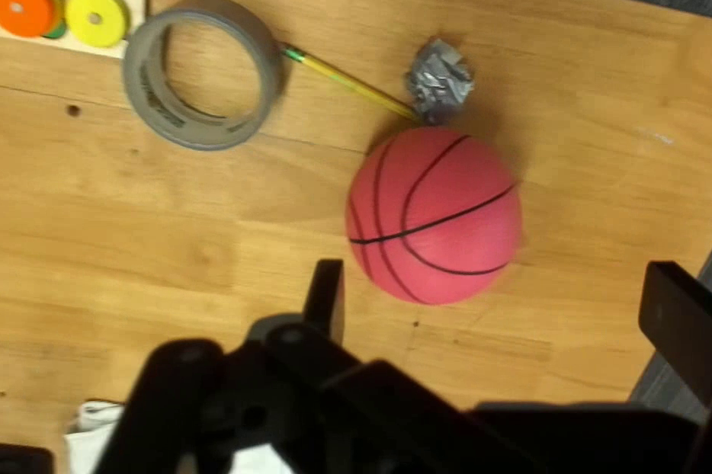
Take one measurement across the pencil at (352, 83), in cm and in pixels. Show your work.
Actual size ≈ 10.5 cm
Edges: (284, 48), (418, 117)
Size in pixels = √((418 - 284)² + (117 - 48)²) = 151 px
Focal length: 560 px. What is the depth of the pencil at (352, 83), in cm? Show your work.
Depth = focal length × actual size / size in pixels = 560 × 10.5 / 151 = 38.9 cm
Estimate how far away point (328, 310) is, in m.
0.128
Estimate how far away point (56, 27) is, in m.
0.356
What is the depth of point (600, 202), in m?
0.449
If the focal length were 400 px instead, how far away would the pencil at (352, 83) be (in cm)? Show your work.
Depth = focal length × actual size / size in pixels = 400 × 10.5 / 151 = 27.8 cm
